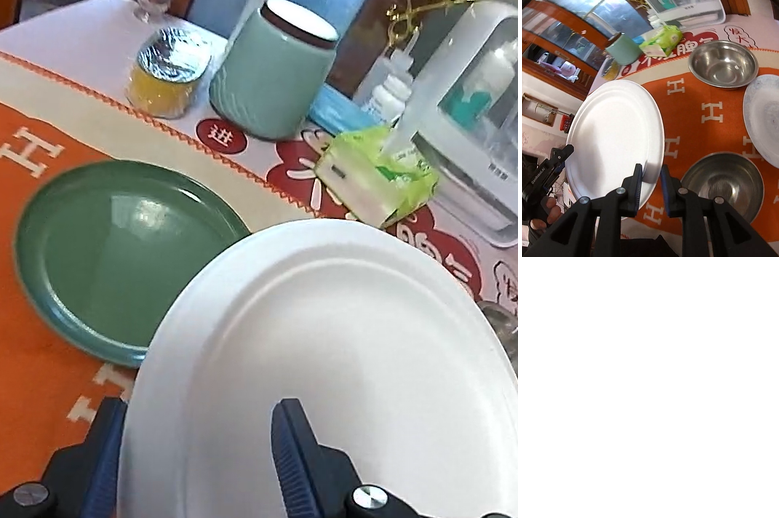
sensor-to-white plate at column 335, row 432 distance (centimetres): 16
depth of the point at column 22, row 125 (centimetres): 34
spatial distance the white plate at column 335, row 432 to the point at column 122, row 440 (centimetres): 9
farther from lens, the point at column 136, row 185 or the point at column 373, row 448: point at column 136, row 185
